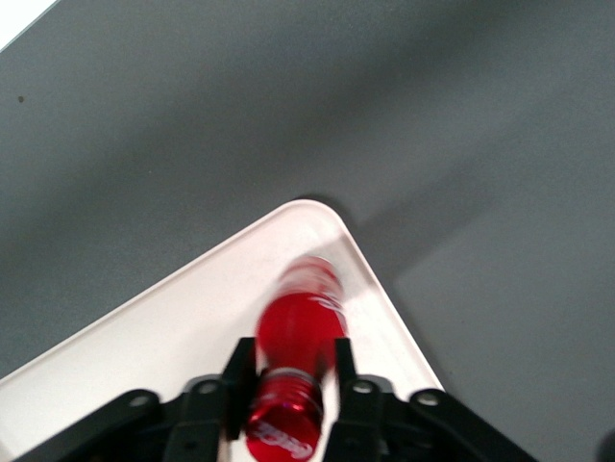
### Is the cream-white tray at <164, 332> more distant from the camera than 20 inches? (yes/no)
no

### How far does the cream-white tray at <164, 332> sit from the coke bottle at <303, 320> (inches)?
about 7 inches

### Is the spot at pixel <78, 375> nearer to the camera than the coke bottle at <303, 320>, or the other way round?
the coke bottle at <303, 320>

### Find the depth of the spot at pixel <111, 352>. [inches]
about 12 inches

